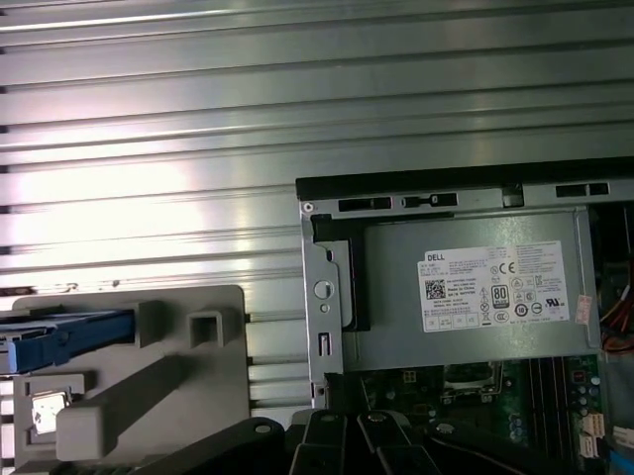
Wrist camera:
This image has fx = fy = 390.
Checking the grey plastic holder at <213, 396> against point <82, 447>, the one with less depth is point <82, 447>.
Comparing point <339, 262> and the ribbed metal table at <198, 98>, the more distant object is the ribbed metal table at <198, 98>.
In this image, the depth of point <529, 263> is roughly 207 millimeters.
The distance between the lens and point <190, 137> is 376 millimeters.
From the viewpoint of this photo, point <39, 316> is 338 millimeters away.
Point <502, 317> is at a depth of 206 millimeters.
